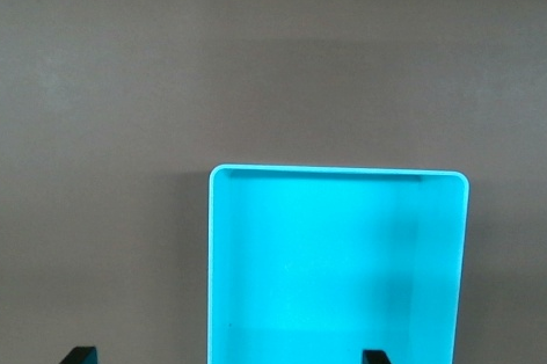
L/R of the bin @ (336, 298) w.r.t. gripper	right
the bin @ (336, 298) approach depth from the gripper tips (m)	0.356
